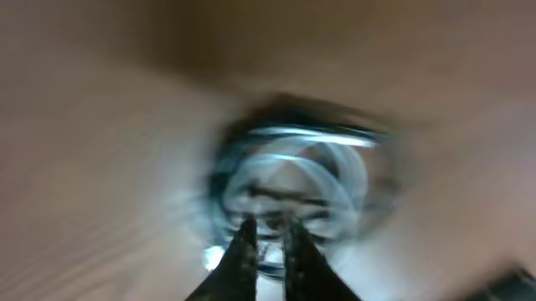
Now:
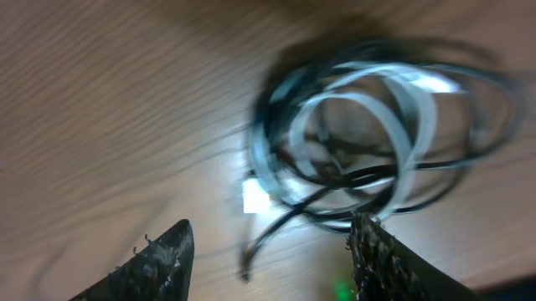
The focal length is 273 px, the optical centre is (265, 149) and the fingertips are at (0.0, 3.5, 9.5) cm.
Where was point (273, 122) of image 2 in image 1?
[225, 189]
